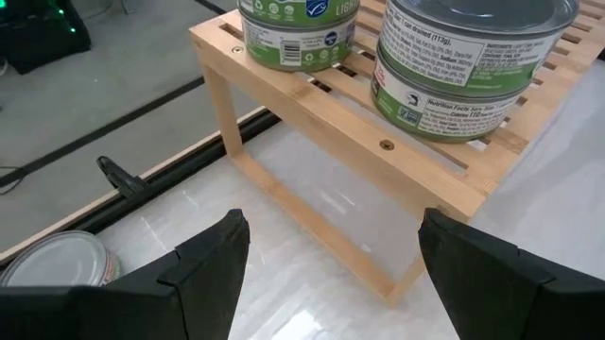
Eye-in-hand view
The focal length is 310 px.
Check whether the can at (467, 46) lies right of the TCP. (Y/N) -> Y
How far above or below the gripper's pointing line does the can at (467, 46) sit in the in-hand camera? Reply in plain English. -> 6.2 centimetres up in the wrist view.
